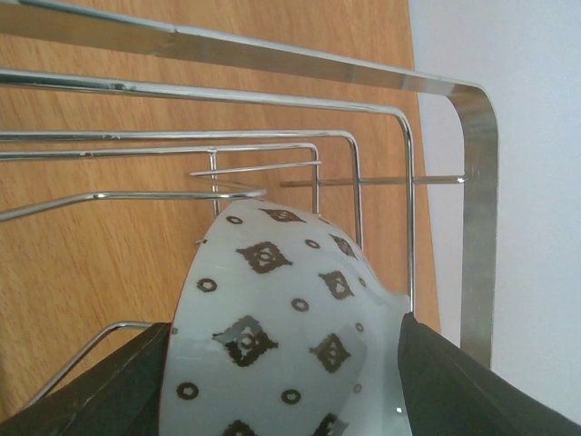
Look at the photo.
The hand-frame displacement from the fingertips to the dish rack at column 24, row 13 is 3.8 cm to the left, 7.6 cm up and 1.3 cm back.
